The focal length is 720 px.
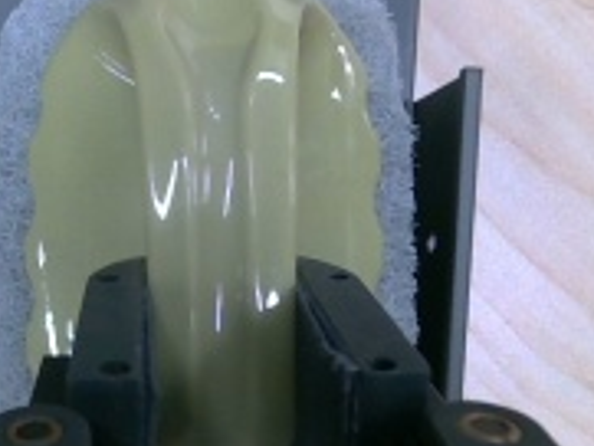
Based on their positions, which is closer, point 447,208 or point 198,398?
point 198,398

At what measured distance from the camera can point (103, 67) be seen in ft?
0.331

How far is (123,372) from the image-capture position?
0.074 m

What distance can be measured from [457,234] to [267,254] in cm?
5.9

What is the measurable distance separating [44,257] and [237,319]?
3.9 centimetres

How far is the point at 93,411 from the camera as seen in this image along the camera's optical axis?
2.81 inches

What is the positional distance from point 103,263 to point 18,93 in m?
0.033

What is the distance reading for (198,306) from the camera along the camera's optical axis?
3.54 inches

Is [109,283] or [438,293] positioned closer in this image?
[109,283]

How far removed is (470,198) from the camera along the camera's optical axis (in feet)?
0.464

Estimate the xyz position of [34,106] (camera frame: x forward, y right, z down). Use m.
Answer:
(0.110, -0.042, -0.019)

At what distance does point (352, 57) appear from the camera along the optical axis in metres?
0.120

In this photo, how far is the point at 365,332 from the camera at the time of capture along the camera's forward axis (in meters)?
0.085

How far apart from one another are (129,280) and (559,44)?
128 mm

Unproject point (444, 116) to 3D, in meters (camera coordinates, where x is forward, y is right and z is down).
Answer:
(0.134, 0.025, -0.018)

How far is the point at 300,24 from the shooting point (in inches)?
4.26

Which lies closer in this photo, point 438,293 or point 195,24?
point 195,24

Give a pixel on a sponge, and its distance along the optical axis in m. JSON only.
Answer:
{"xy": [198, 211], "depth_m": 0.091}
